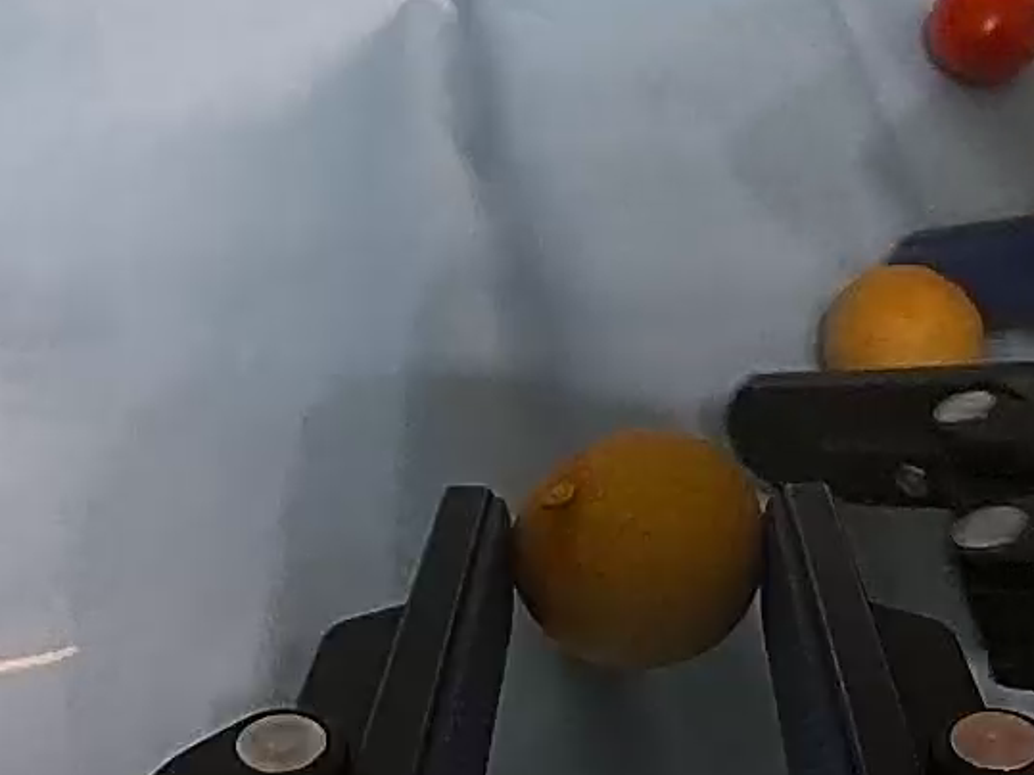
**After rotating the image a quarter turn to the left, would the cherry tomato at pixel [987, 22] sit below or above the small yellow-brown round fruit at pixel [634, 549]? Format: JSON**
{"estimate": "above"}

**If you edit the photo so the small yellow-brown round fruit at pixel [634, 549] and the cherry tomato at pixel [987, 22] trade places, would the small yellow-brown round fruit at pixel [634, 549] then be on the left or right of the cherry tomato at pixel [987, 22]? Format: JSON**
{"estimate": "right"}

